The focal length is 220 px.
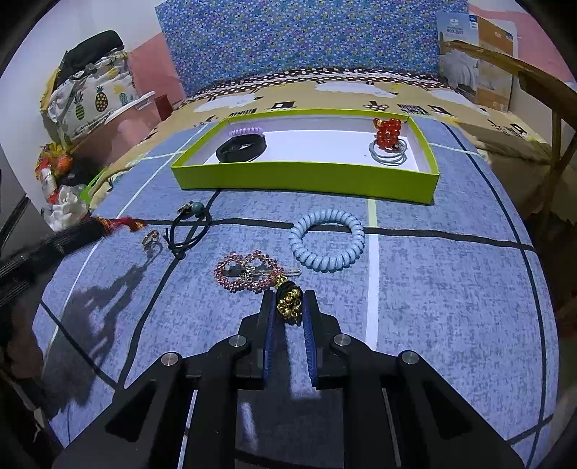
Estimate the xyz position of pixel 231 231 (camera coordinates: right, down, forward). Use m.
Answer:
(-0.046, -0.009, 0.180)

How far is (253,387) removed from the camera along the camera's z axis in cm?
6.2

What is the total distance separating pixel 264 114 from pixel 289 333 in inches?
11.75

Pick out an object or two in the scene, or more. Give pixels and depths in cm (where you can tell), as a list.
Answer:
- small ring (150,238)
- purple coil (245,131): 27.4 cm
- light-blue coil bracelet (326,240)
- green-walled tray (307,177): 18.6 cm
- teal bead (197,209): 20.0 cm
- black band (240,150)

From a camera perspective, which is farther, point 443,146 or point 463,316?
point 443,146

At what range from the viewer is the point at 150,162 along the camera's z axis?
1.102ft

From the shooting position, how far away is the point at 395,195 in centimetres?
17.2

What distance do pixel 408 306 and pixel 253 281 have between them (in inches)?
3.98

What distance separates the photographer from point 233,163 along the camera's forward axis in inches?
7.66

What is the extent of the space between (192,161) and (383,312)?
0.27 meters

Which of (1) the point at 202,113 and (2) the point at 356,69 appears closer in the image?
(1) the point at 202,113

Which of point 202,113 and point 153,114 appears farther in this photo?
point 153,114

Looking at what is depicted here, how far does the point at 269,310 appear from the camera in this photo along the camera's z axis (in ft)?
0.32

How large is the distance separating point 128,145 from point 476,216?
1.21 metres

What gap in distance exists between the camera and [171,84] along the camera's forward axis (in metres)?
1.07

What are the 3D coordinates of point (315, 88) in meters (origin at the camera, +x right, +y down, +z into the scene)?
(0.119, -0.639, 0.758)

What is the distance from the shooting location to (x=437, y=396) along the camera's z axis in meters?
0.04

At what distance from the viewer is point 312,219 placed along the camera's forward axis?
0.17 m
